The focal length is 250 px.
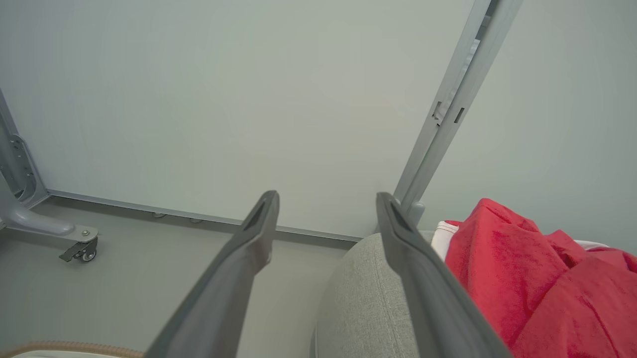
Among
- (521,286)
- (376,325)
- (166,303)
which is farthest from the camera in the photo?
(166,303)

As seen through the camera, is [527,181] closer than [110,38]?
No

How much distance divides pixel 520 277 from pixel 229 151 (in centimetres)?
56.1

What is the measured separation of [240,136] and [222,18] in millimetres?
233

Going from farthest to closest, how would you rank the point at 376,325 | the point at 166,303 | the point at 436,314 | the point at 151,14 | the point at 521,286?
the point at 166,303, the point at 151,14, the point at 376,325, the point at 521,286, the point at 436,314

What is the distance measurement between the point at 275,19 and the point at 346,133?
265 mm

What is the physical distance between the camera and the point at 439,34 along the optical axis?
454 millimetres

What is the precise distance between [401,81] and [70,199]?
1.006 meters

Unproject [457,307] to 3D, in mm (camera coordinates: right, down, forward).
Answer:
(35, 32, 60)

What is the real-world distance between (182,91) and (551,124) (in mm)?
819

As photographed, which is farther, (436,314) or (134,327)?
(134,327)

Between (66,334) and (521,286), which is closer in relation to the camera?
(521,286)

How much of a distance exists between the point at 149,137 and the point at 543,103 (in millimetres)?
889

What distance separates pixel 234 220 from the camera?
0.693m

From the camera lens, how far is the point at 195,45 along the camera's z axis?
0.463 metres

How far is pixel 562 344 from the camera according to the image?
150 mm

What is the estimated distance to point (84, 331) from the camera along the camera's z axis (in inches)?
17.98

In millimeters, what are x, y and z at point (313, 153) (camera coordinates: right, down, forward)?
(-10, -60, 583)

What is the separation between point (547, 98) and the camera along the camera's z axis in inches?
19.84

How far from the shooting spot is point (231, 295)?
0.066m

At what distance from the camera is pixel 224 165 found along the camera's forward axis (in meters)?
0.601

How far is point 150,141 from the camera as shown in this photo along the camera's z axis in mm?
568

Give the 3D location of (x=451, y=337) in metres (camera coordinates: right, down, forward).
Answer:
(0.031, 0.037, 0.055)
